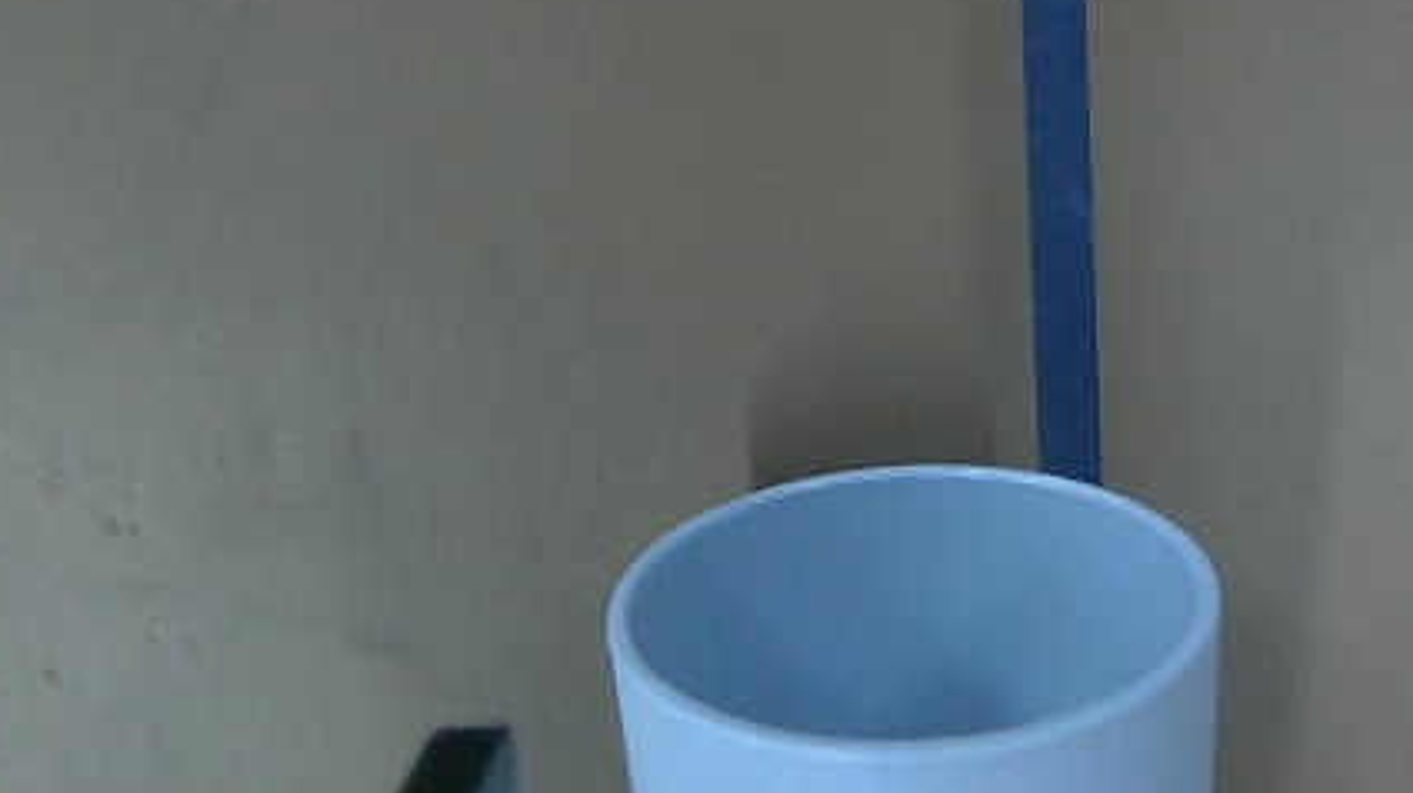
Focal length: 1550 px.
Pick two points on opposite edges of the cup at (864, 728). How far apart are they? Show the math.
Actual size: about 7.0 cm
Endpoints: (624, 728), (1214, 728)
Apparent size = 1214 - 624 = 590 px
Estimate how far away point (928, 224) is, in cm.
23.7
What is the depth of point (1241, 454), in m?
0.245
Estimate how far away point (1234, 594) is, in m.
0.248
